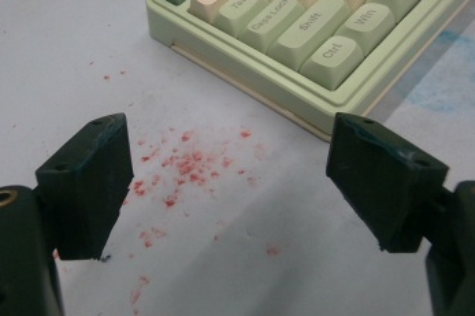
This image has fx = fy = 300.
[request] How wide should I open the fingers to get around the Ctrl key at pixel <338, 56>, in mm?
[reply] 23 mm
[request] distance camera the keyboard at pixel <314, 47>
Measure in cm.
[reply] 13 cm
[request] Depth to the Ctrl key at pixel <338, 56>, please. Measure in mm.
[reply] 123 mm
